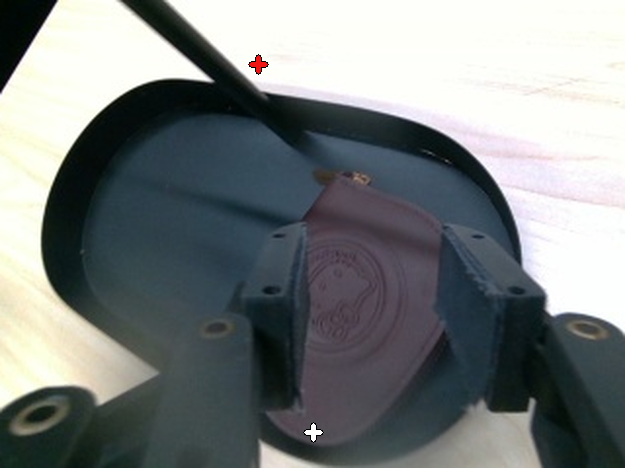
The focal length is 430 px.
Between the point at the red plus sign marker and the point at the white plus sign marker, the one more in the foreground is the point at the white plus sign marker.
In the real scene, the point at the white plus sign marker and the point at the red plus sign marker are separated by 23.0 cm, point to point.
